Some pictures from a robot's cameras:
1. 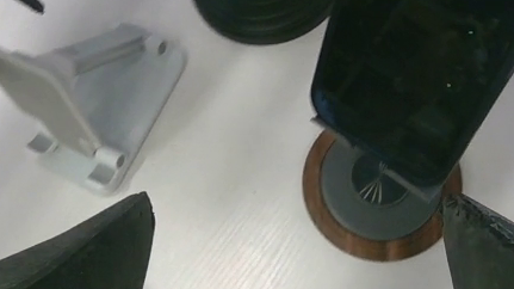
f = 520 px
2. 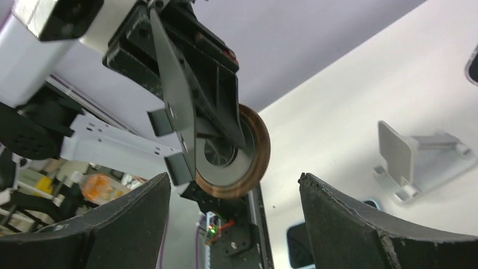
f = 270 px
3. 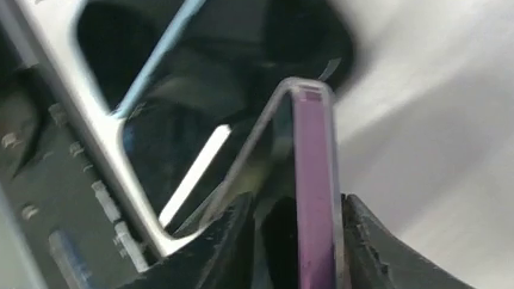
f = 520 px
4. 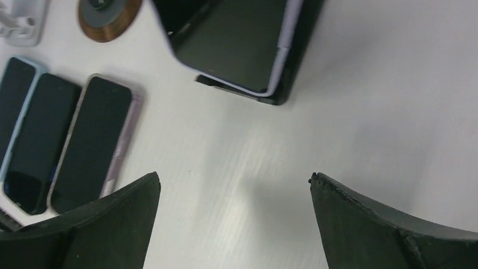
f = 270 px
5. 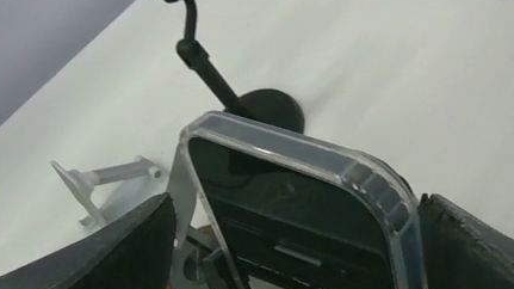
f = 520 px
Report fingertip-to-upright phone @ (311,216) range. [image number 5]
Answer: Approximately 2 cm.
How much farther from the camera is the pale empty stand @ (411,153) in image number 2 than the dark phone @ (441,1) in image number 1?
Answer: 11 cm.
